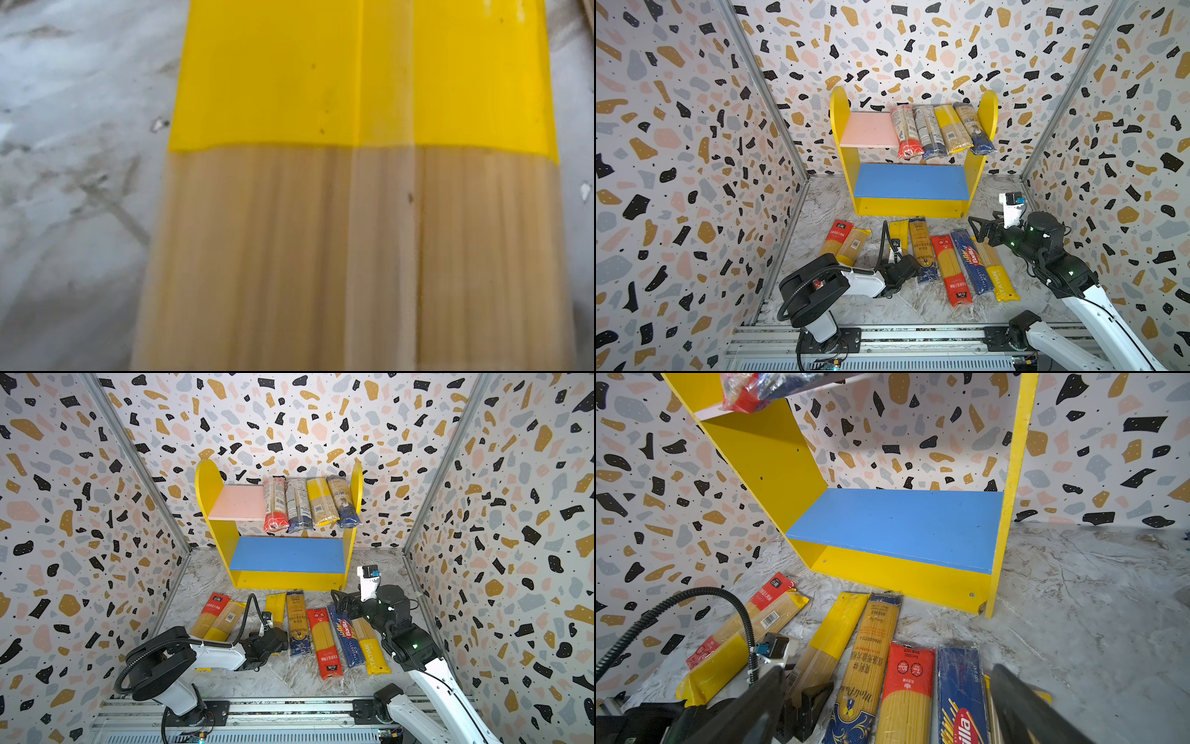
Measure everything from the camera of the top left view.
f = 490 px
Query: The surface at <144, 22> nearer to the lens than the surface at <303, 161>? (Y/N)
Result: N
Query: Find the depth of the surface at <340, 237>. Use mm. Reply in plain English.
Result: I'd estimate 85 mm.
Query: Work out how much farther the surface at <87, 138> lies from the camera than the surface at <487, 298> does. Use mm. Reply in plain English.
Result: The surface at <87, 138> sits 51 mm further back.
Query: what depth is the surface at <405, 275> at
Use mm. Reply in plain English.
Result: I'd estimate 80 mm.
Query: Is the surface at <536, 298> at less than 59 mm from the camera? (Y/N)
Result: N
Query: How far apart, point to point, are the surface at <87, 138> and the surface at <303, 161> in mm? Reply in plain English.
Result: It's about 63 mm.
